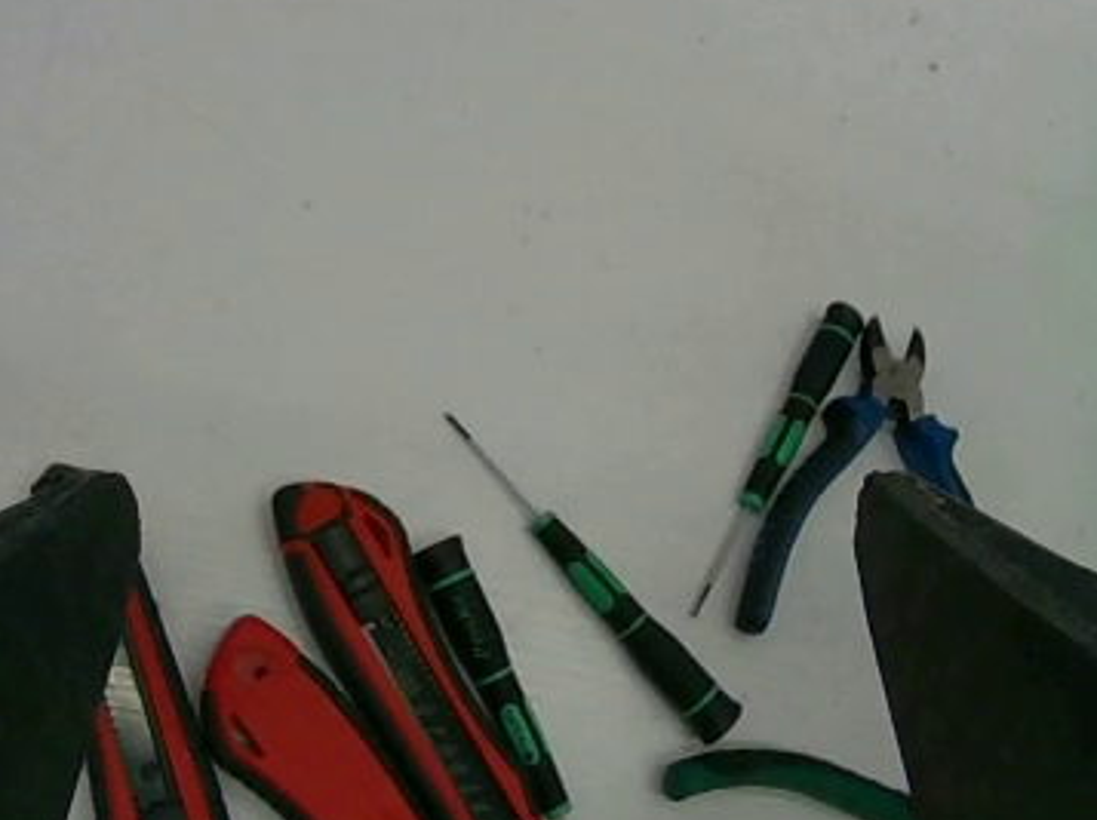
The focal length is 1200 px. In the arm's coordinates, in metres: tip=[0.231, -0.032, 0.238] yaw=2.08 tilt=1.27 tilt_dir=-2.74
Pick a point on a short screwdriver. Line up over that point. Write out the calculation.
Short screwdriver: at (692, 692)
Going straight down, the gripper lands at: (259, 688)
Offset right in the image ≈ 0.145 m
Offset up in the image ≈ 0.004 m
Image right, in the arm's axes = (cos(yaw), sin(yaw)) = (cos(2.08), sin(2.08)) = (-0.487, 0.873)
Image up, in the arm's axes = (-sin(yaw), cos(yaw)) = (-0.873, -0.487)
Move = offset right * image right + offset up * image up = 0.145 * (-0.487, 0.873) + 0.004 * (-0.873, -0.487) = (-0.074, 0.125) m
Target = tip + move = (0.231, -0.032) + (-0.074, 0.125) = (0.157, 0.093) m
Length of the move = sqrt((-0.074)^2 + 0.125^2) = 0.145 m
Lined up before the move (within 0.02 m)? 0.145 >= 0.02, so no
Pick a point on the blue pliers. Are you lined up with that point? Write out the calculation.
Blue pliers: at (889, 379)
Going straight down, the gripper lands at: (259, 688)
Offset right in the image ≈ 0.240 m
Offset up in the image ≈ 0.129 m
Image right, in the arm's axes = (cos(yaw), sin(yaw)) = (cos(2.08), sin(2.08)) = (-0.487, 0.873)
Image up, in the arm's axes = (-sin(yaw), cos(yaw)) = (-0.873, -0.487)
Move = offset right * image right + offset up * image up = 0.240 * (-0.487, 0.873) + 0.129 * (-0.873, -0.487) = (-0.229, 0.147) m
Target = tip + move = (0.231, -0.032) + (-0.229, 0.147) = (0.002, 0.115) m
Length of the move = sqrt((-0.229)^2 + 0.147^2) = 0.272 m
Lined up (within 0.02 m)? 0.272 >= 0.02, so no
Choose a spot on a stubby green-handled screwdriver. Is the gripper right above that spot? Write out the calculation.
Stubby green-handled screwdriver: at (843, 324)
Going straight down, the gripper lands at: (259, 688)
Offset right in the image ≈ 0.222 m
Offset up in the image ≈ 0.151 m
Image right, in the arm's axes = (cos(yaw), sin(yaw)) = (cos(2.08), sin(2.08)) = (-0.487, 0.873)
Image up, in the arm's axes = (-sin(yaw), cos(yaw)) = (-0.873, -0.487)
Move = offset right * image right + offset up * image up = 0.222 * (-0.487, 0.873) + 0.151 * (-0.873, -0.487) = (-0.240, 0.120) m
Target = tip + move = (0.231, -0.032) + (-0.240, 0.120) = (-0.009, 0.088) m
Length of the move = sqrt((-0.240)^2 + 0.120^2) = 0.268 m
Lined up (within 0.02 m)? 0.268 >= 0.02, so no
